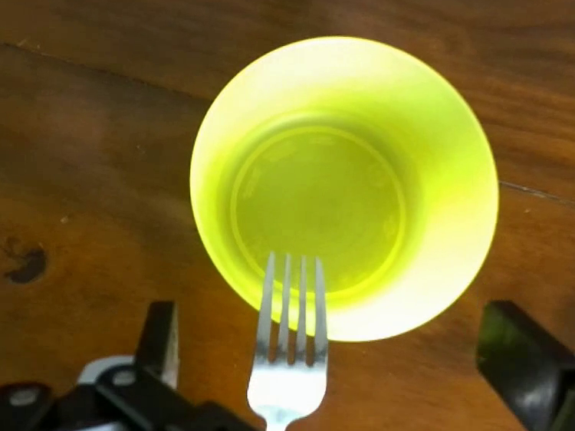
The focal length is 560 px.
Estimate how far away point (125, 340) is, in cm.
24.8
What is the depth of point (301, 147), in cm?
26.4
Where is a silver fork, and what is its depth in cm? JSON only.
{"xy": [287, 388], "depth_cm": 20.3}
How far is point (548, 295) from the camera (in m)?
0.265
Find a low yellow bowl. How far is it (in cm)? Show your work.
Pixel: (444, 223)
Edges: (200, 125), (490, 247)
Apparent size = √((490 - 200)² + (247 - 125)²) = 315 px
Real size ≈ 12.0 cm
Depth = focal length × real size / apparent size = 560 × 12.0 / 315 = 21.3 cm
